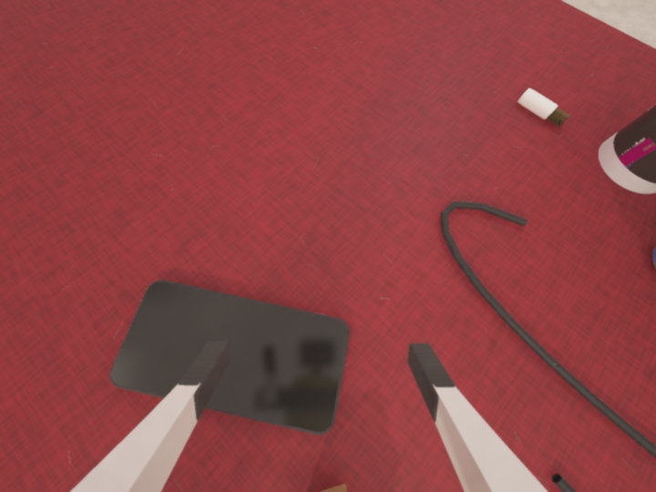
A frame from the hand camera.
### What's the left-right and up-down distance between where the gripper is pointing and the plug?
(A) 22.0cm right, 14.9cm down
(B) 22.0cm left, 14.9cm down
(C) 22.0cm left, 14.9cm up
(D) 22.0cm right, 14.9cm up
D

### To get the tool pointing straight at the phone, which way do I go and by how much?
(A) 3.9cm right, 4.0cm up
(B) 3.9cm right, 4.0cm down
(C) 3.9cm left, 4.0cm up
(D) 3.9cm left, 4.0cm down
D

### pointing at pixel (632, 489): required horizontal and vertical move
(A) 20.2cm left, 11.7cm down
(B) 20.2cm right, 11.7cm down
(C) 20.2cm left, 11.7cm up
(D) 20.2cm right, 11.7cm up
B

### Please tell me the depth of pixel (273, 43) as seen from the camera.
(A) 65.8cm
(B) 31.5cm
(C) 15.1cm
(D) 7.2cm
B

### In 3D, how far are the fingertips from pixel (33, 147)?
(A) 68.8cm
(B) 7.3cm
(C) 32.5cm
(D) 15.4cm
C

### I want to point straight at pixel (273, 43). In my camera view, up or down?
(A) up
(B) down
A

